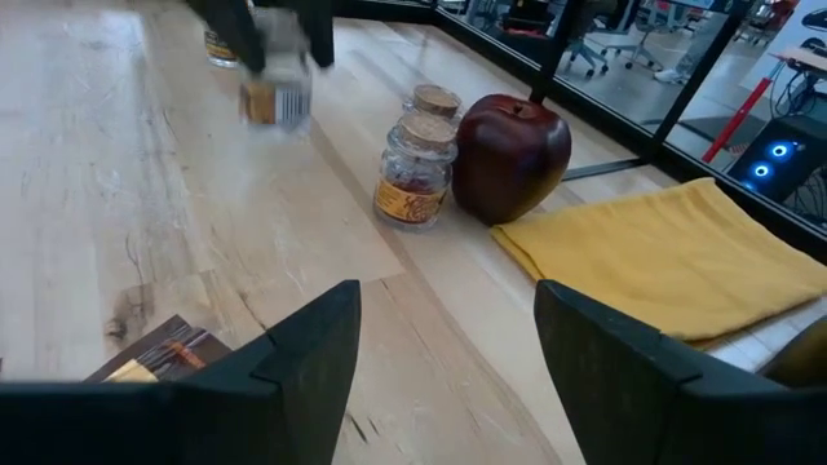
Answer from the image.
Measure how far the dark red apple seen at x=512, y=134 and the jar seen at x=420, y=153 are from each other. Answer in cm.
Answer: That's roughly 5.1 centimetres.
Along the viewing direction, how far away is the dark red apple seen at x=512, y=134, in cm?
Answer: Roughly 22.5 centimetres.
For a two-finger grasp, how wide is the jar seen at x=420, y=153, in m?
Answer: Maybe 0.038 metres.
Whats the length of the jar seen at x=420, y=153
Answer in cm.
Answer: Best guess, 6.4 centimetres.
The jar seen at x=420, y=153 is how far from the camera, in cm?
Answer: The jar seen at x=420, y=153 sits about 21.6 centimetres away.
